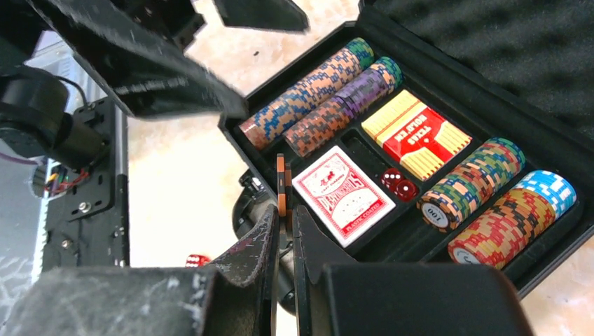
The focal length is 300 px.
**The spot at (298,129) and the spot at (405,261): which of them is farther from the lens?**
The spot at (298,129).

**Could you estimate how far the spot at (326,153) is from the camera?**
Approx. 332 mm.

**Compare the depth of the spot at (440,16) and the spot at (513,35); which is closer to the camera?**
The spot at (513,35).

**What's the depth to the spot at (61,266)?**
Approx. 373 mm.

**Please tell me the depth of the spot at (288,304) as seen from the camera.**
Approx. 284 mm.

